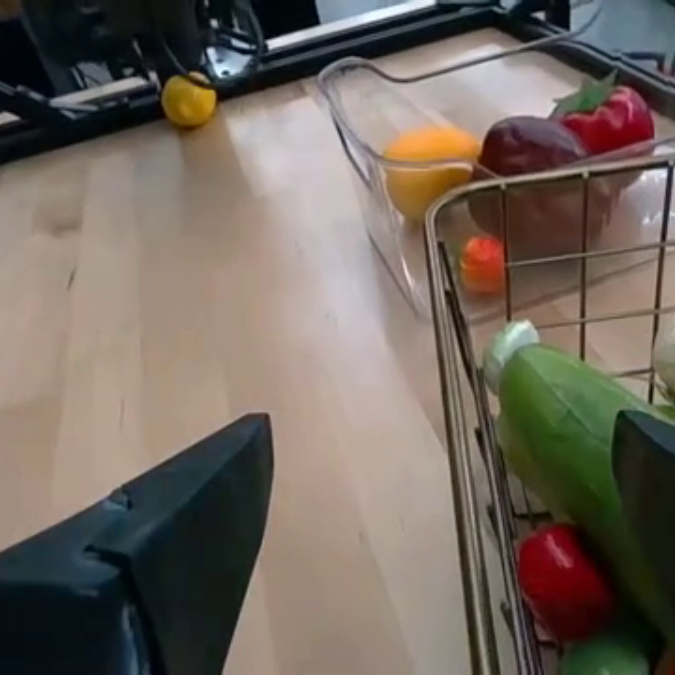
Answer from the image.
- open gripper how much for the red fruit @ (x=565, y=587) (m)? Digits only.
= 0.024
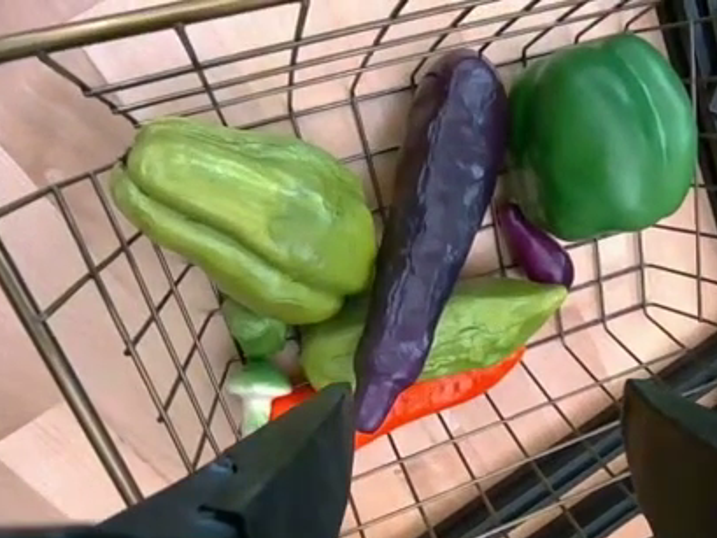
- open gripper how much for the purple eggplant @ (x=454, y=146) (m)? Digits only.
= 0.035
